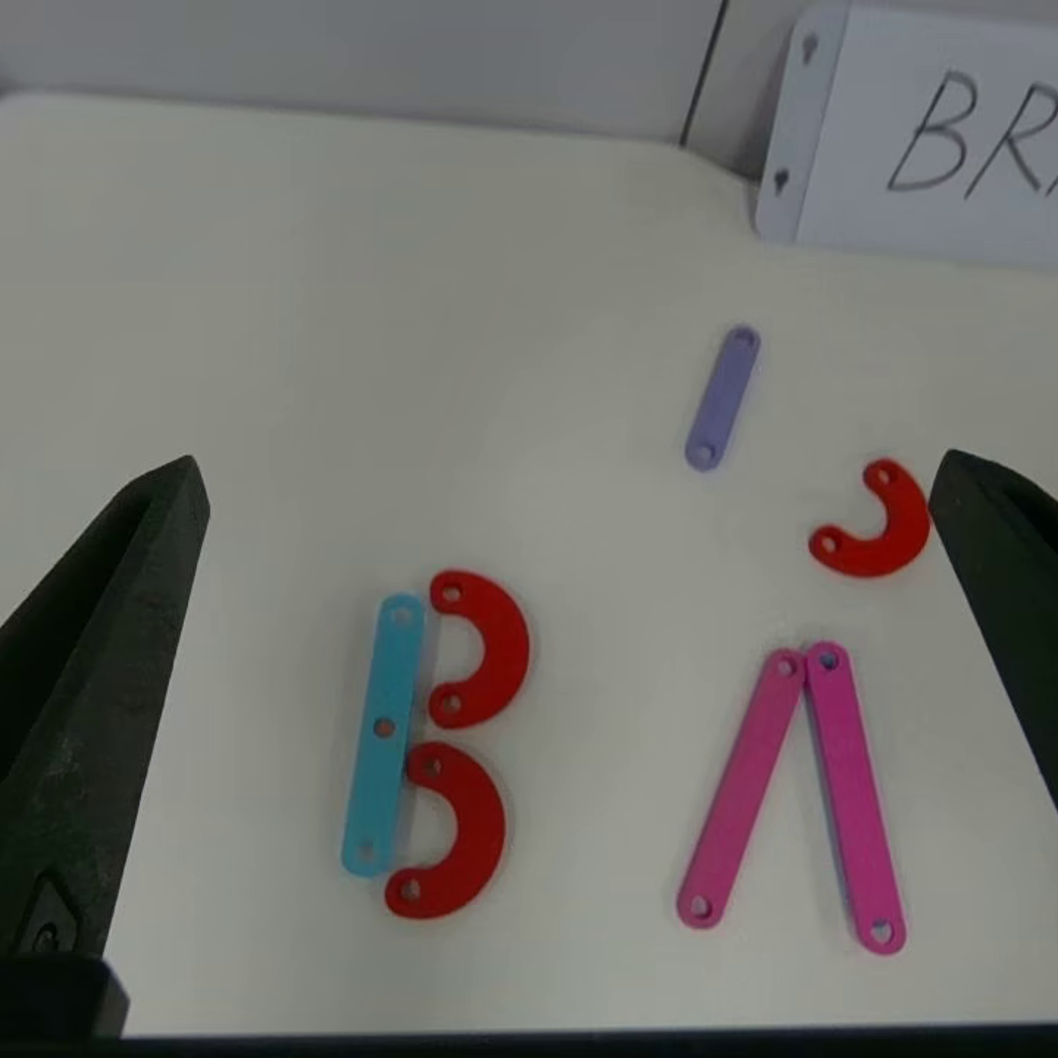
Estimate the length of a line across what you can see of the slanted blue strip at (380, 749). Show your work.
Physical span ≈ 11.9 cm
Edges: (363, 876), (403, 594)
Span in the image = √((403 − 363)² + (876 − 594)²) = 285 px
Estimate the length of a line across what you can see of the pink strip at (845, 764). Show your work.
Physical span ≈ 12.9 cm
Edges: (820, 642), (885, 954)
Span in the image = √((885 − 820)² + (954 − 642)²) = 319 px
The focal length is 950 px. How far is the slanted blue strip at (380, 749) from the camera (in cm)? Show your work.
Depth = focal length × physical span ÷ span in the image = 950 × 11.9 ÷ 285 = 39.7 cm
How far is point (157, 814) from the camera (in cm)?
39.2
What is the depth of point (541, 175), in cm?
54.6
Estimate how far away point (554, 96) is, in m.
0.538
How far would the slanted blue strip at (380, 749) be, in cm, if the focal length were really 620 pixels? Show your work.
Depth = focal length × physical span ÷ span in the image = 620 × 11.9 ÷ 285 = 25.9 cm
